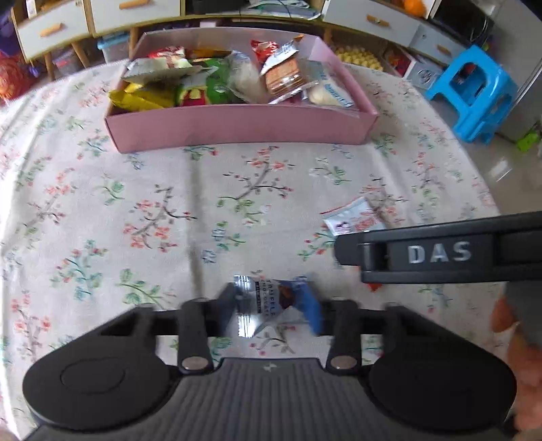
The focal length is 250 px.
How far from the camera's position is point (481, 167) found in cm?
84.3

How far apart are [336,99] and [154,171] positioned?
0.167 meters

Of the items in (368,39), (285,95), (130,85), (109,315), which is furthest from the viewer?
(368,39)

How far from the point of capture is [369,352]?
0.152 metres

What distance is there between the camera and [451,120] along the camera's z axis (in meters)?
0.942

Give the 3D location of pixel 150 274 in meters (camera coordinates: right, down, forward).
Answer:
(-0.079, 0.029, 0.154)

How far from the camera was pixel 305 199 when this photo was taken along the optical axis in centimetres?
20.2

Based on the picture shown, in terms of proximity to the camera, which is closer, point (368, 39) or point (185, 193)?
point (185, 193)

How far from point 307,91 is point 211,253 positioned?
0.530 ft

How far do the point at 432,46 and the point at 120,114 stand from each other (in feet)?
4.569

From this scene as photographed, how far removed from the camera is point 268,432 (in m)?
0.038

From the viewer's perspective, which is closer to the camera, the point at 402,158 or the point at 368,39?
the point at 402,158

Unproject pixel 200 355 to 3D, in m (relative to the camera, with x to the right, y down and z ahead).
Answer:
(-0.019, 0.035, 0.063)

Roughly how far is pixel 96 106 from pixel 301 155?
0.789 ft

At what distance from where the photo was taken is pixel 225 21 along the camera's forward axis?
71.5cm

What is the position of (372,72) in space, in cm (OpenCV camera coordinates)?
(17.7, -26.8, 34.2)

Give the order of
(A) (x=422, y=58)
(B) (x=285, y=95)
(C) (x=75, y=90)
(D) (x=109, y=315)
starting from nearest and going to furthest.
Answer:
(D) (x=109, y=315)
(B) (x=285, y=95)
(C) (x=75, y=90)
(A) (x=422, y=58)

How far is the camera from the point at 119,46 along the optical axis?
2.263 ft

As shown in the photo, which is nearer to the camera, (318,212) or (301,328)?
(301,328)

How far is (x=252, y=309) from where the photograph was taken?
13.1cm

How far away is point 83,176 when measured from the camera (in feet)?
0.575

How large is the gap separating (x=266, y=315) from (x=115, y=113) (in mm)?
192
